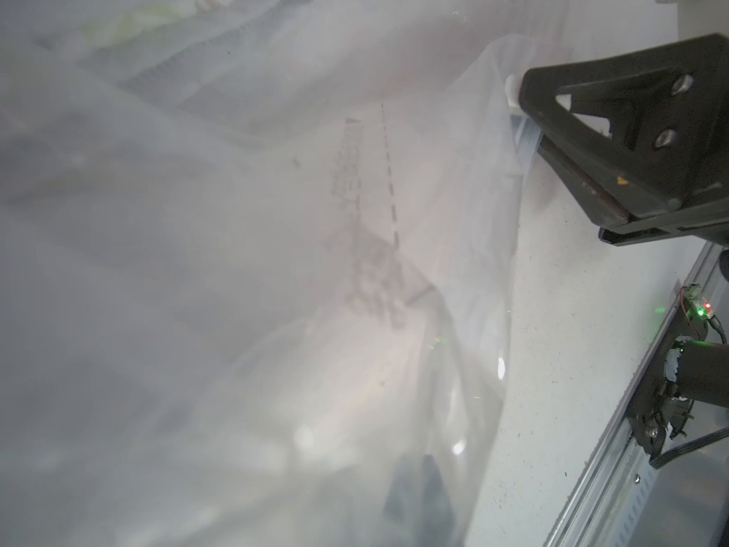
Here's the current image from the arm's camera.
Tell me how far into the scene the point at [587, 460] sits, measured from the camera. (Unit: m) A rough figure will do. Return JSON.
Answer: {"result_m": 0.26}
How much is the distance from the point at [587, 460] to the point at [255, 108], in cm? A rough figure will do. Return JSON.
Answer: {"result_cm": 36}
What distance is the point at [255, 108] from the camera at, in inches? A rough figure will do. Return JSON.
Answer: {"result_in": 5}
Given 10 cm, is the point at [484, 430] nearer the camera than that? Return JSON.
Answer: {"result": false}
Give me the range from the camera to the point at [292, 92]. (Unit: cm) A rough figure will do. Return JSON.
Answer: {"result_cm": 13}
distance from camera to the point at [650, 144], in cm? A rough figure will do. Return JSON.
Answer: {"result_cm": 13}
